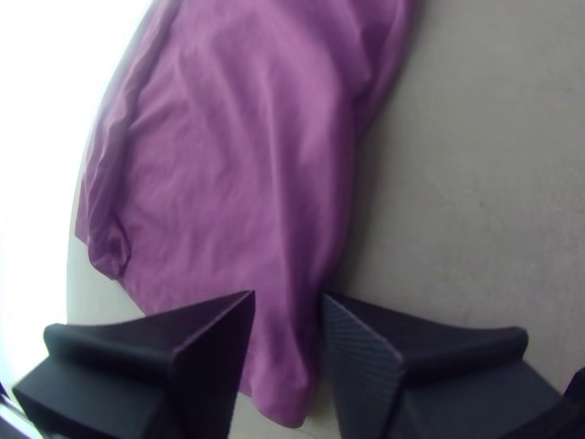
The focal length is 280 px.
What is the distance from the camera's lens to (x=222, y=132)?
0.15 metres

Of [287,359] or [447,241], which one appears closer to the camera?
[447,241]

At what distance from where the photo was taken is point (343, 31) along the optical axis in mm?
112

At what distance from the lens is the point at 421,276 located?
0.10m

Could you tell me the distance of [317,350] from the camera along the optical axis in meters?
0.11

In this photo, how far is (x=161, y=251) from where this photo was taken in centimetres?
18.2

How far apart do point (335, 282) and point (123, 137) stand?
0.23 metres

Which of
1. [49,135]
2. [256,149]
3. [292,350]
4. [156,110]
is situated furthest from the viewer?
[49,135]

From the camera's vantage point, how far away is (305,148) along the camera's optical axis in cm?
11.5

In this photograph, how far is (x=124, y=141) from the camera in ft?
0.73

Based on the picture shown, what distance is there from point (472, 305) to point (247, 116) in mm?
139

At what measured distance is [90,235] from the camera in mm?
208

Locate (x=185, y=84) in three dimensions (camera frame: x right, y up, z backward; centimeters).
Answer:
(-7.6, 9.7, -17.5)

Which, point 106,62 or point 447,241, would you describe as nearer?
point 447,241

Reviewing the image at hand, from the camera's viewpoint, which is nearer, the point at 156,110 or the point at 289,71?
the point at 289,71

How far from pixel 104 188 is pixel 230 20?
178 mm

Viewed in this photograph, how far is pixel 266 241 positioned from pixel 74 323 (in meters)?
0.42

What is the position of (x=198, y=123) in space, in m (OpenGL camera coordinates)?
(-0.060, 0.062, -0.167)

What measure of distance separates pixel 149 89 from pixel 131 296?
0.19 meters

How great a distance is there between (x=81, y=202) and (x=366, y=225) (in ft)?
1.22

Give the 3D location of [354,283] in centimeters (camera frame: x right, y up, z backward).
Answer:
(2.5, -2.6, -11.0)

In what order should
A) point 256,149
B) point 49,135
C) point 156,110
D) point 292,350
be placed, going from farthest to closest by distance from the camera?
point 49,135 → point 156,110 → point 256,149 → point 292,350

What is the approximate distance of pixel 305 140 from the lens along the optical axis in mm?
115
